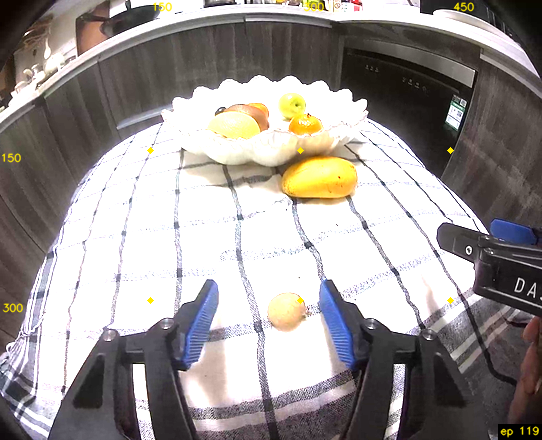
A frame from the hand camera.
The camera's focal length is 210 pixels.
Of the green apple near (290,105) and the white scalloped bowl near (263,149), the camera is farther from the green apple.
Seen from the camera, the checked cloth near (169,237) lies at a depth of seventeen centimetres.
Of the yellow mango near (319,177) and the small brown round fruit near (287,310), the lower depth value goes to the small brown round fruit.
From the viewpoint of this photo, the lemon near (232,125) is nineteen centimetres away.
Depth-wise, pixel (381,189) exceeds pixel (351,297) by eight centimetres.
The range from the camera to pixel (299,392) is nine centimetres.
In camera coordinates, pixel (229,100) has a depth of thirty-three centimetres.
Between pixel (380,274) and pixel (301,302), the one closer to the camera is pixel (301,302).
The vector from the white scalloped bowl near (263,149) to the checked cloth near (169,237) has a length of twelve centimetres.
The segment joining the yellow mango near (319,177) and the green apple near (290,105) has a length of nineteen centimetres.
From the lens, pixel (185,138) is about nineteen centimetres away.
